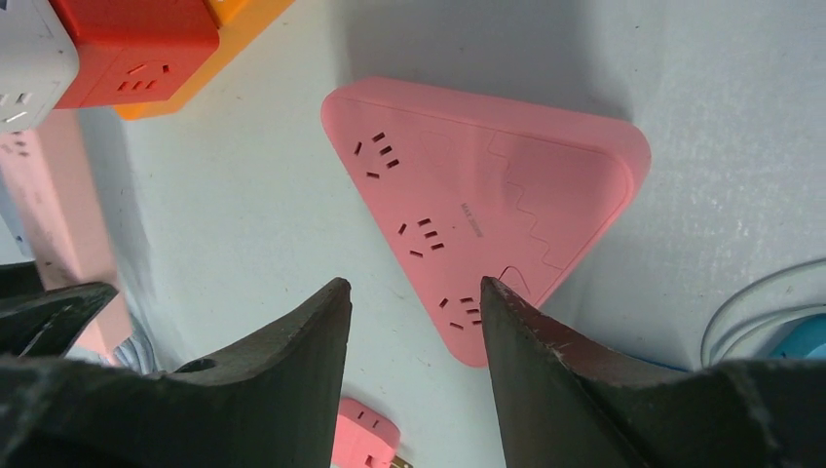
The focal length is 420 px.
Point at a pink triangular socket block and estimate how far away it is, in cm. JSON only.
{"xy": [497, 180], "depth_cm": 15.9}
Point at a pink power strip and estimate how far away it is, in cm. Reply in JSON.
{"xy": [44, 165], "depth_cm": 24.2}
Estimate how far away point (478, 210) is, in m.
0.169
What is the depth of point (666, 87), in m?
0.159
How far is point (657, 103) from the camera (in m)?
0.163
